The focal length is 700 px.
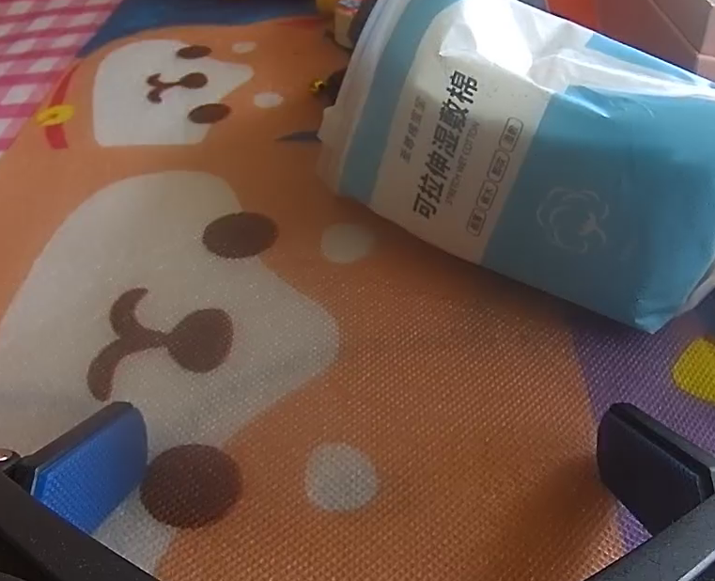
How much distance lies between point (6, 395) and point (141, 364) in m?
0.038

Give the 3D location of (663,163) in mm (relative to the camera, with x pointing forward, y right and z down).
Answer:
(143, 68, -27)

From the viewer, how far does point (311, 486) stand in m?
0.150

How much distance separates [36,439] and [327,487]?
7.2 cm

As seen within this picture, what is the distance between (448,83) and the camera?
6.15 inches

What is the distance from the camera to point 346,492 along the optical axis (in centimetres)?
14.9

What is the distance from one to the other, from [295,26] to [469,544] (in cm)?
27.6

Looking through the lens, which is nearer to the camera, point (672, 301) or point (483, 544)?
point (483, 544)

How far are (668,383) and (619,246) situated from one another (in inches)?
1.54

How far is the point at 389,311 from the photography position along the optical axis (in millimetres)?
190

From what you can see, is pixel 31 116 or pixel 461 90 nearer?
pixel 461 90

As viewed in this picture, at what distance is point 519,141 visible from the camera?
0.156 meters

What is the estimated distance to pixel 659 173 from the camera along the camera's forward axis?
0.145 metres

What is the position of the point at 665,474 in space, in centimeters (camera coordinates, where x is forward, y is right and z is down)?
(10.8, 5.2, 3.2)

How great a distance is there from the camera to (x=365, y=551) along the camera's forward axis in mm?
139

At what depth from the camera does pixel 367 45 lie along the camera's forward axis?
0.170m

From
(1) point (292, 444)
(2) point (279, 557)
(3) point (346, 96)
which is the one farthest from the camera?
(3) point (346, 96)

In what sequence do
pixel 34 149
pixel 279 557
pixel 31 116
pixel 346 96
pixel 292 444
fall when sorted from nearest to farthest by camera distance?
pixel 279 557, pixel 292 444, pixel 346 96, pixel 34 149, pixel 31 116

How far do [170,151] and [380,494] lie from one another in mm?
157

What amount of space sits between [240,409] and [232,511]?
28 mm

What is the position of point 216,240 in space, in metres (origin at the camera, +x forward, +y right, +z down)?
(0.212, -0.043, -0.015)

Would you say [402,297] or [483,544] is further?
[402,297]

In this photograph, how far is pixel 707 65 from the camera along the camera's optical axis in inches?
7.59
